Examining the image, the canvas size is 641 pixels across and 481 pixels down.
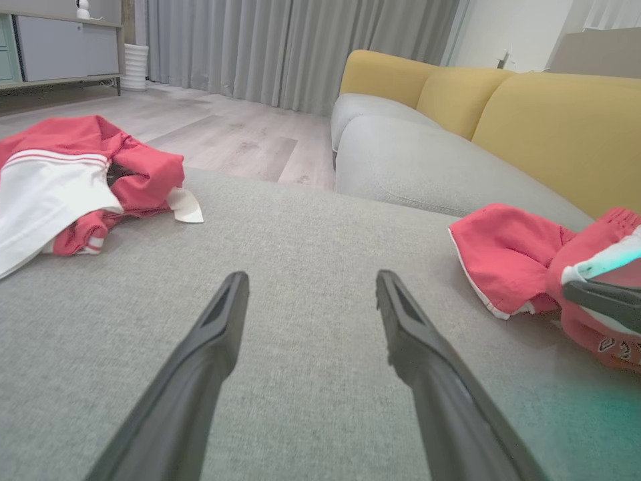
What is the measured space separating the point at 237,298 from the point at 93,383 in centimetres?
13.0

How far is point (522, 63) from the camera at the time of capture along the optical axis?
6.197ft

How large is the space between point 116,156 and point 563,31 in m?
2.093

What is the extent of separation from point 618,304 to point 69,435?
269mm

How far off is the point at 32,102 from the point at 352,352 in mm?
2661

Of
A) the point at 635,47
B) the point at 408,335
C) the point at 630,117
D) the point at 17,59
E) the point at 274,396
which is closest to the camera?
the point at 408,335

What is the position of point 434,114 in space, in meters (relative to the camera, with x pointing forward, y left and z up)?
(2.175, -0.742, 0.820)

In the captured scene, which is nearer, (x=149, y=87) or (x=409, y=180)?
(x=409, y=180)

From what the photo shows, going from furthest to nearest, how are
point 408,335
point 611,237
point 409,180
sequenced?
point 409,180 → point 611,237 → point 408,335

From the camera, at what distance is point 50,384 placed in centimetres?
15.6

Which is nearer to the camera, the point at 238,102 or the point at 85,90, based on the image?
the point at 85,90

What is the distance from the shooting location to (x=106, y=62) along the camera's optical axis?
229.7 cm

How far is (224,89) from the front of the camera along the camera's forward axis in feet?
11.601

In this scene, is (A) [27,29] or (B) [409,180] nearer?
(B) [409,180]

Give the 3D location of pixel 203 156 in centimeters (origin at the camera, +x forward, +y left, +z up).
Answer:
(165.9, 59.1, 42.5)

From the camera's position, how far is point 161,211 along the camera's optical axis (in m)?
0.312

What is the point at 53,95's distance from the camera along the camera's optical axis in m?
2.188

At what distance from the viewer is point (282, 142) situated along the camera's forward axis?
2233 mm

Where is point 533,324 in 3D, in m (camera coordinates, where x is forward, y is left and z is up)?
(0.261, -0.171, -0.068)

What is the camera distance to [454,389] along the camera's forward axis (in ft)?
0.212

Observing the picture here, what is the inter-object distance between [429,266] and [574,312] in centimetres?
12.3

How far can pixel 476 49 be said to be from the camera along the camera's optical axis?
256.7 cm

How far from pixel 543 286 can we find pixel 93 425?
298 mm
